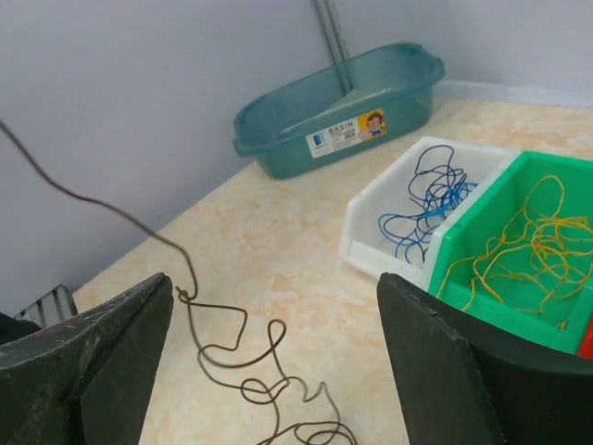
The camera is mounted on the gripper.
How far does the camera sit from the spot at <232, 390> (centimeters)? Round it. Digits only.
41
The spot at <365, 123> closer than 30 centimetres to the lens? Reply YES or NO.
NO
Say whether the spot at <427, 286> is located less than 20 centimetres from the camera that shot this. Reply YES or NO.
NO
